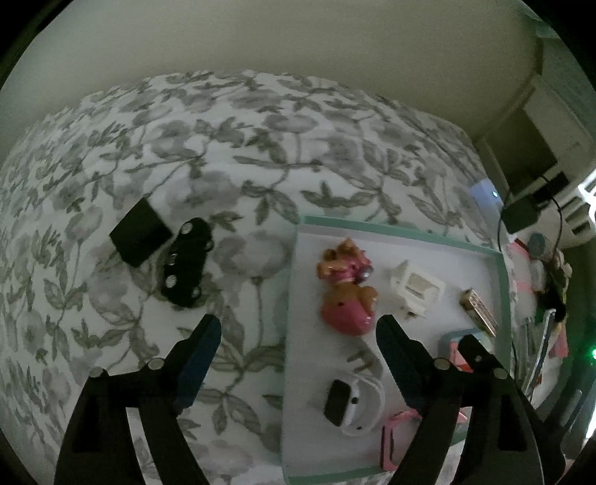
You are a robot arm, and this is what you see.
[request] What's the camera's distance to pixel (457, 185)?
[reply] 290 mm
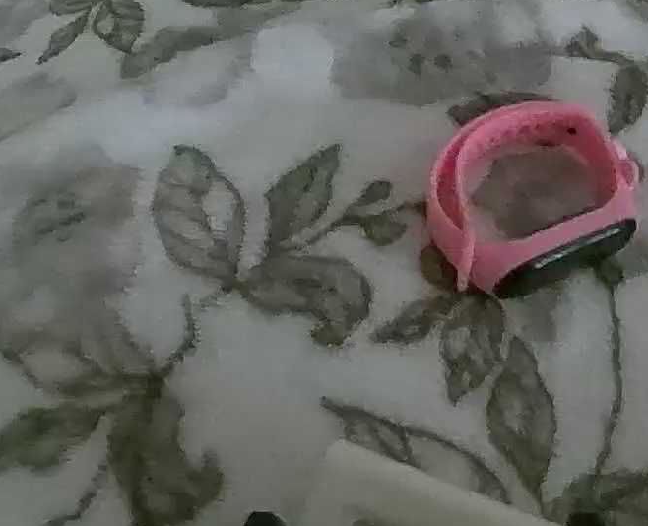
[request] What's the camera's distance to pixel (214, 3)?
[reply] 218 mm
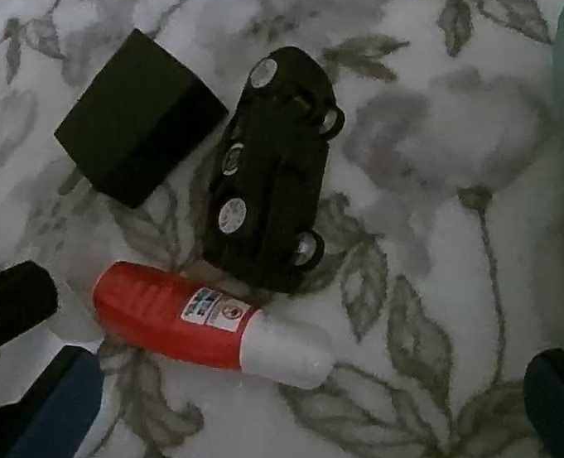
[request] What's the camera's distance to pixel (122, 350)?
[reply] 172 mm
